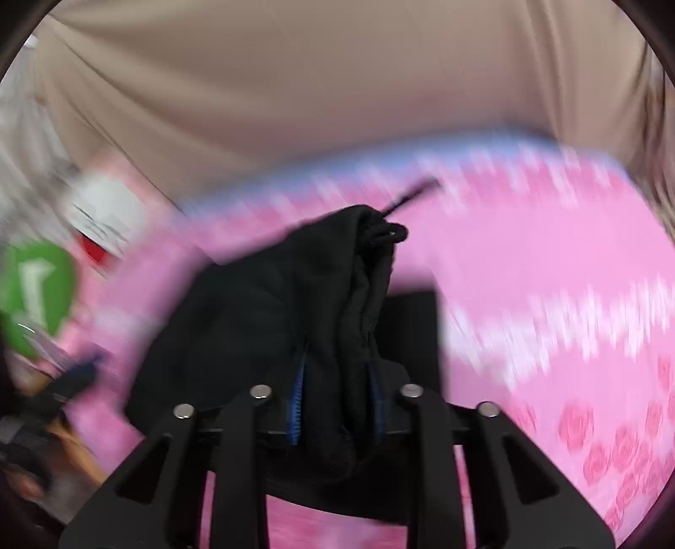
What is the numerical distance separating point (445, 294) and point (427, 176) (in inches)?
9.04

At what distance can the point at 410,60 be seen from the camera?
0.283 meters

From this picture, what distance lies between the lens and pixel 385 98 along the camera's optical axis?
35.5cm

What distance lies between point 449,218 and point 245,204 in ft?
1.339

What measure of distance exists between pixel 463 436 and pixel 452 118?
1.662 feet

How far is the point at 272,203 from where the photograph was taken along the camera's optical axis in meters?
0.471

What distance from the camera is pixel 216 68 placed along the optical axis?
1.007ft

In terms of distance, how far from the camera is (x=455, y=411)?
0.221 feet

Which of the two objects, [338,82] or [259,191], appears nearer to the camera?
[338,82]

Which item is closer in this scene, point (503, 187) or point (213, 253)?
point (503, 187)

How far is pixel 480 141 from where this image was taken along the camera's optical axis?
38.4 cm

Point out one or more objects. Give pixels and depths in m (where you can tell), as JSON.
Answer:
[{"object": "pants", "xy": [349, 304]}, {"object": "black drawstring", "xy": [414, 194], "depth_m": 0.328}, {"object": "green cushion", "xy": [38, 291]}]

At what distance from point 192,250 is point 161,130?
340 millimetres

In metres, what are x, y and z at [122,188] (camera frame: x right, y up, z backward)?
(-0.662, 0.274, -0.570)

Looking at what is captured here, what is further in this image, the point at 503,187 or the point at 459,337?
the point at 503,187

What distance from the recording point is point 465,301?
0.208 metres

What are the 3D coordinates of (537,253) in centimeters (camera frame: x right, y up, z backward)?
(21.0, 2.4, -20.9)

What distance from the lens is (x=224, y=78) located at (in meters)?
0.329
